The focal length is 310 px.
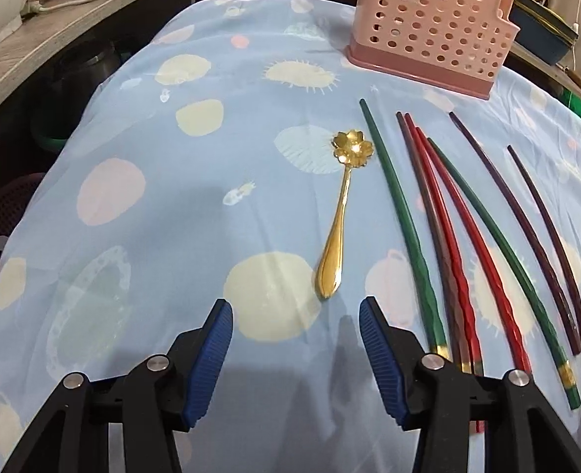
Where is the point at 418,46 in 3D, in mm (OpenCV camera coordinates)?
(132, -194, 249)

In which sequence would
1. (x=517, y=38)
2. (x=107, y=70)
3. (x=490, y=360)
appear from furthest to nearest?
(x=517, y=38) > (x=107, y=70) > (x=490, y=360)

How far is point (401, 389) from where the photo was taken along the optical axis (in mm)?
71

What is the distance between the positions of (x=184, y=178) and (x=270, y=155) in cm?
5.5

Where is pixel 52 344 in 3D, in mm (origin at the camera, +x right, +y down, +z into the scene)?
(-114, 53, 106)

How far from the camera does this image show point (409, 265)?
0.519ft

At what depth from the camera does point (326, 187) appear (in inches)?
7.05

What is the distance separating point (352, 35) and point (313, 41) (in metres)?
0.046

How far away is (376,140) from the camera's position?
20.7cm

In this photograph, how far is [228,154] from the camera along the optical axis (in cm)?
18.1

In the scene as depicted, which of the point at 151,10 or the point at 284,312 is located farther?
the point at 151,10

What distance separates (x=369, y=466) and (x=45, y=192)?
0.241 meters

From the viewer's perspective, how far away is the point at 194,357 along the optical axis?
0.082 metres

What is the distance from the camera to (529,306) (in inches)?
5.93

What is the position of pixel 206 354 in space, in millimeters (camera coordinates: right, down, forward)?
(-26, 37, 88)

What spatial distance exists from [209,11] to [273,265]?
35.0 cm

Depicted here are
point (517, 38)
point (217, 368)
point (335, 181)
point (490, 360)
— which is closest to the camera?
point (217, 368)

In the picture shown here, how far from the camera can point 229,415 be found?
0.357ft

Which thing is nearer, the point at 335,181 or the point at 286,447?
the point at 286,447

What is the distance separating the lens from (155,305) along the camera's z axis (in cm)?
12.9

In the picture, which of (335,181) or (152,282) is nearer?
(152,282)

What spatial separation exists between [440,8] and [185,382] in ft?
1.130

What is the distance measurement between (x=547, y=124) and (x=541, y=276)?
11.04 inches
